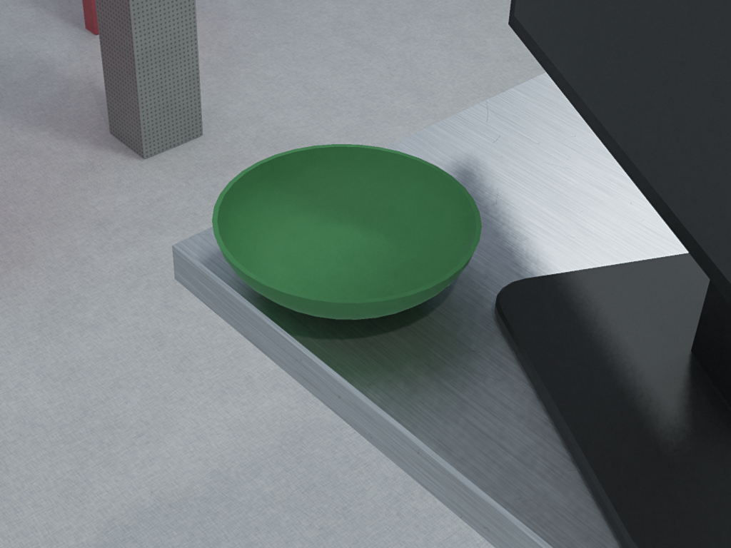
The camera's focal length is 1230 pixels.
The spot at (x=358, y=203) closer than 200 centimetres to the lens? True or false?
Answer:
True
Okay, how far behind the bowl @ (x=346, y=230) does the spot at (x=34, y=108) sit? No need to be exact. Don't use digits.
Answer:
One hundred fifty-five centimetres
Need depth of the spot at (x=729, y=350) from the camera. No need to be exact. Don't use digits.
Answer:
Sixty-three centimetres
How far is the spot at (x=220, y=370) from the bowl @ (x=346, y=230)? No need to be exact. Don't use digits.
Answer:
One hundred four centimetres
